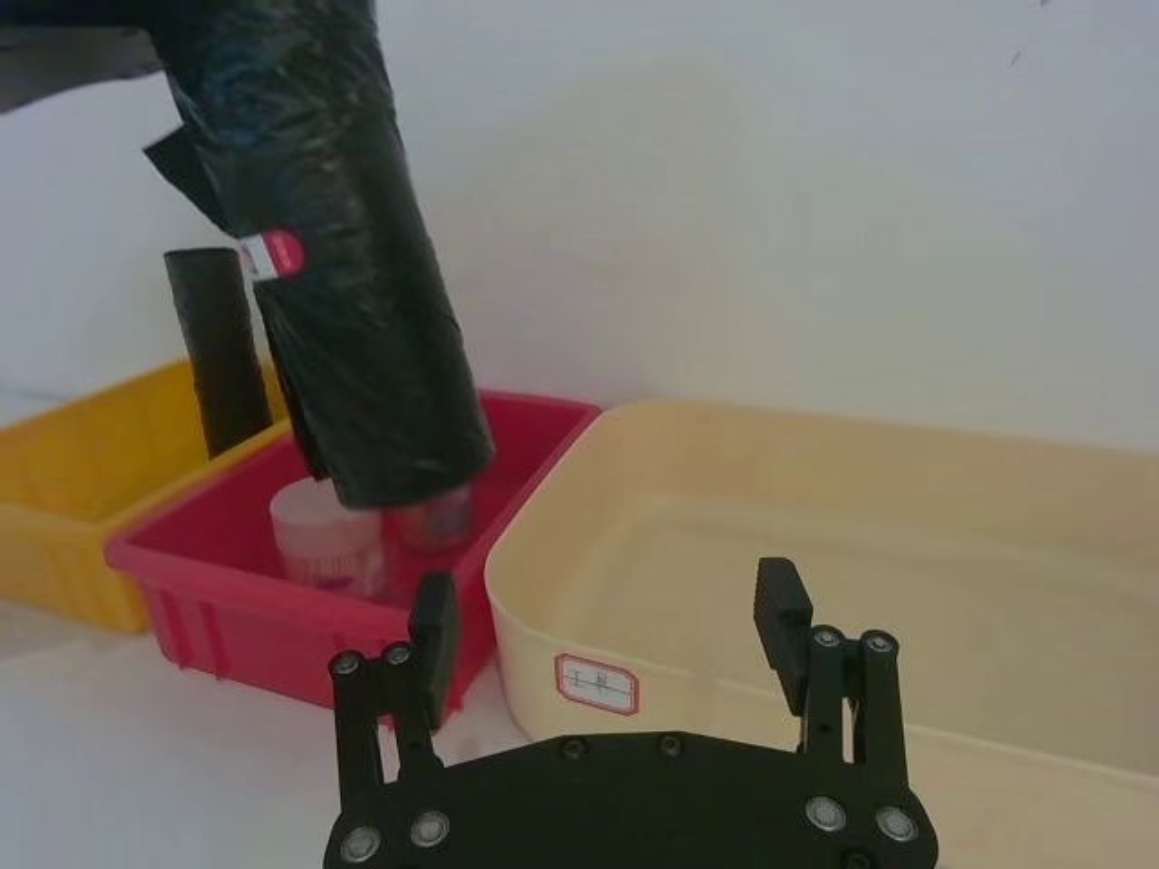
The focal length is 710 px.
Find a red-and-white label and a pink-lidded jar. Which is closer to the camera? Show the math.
Red-and-white label: pixel (589, 683), depth ~ 25.9 cm
Pink-lidded jar: pixel (328, 542), depth ~ 32.6 cm
Comparison: 25.9 < 32.6
Answer: red-and-white label
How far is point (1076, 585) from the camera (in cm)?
40.7
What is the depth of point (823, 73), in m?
0.37
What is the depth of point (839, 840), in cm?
9.9
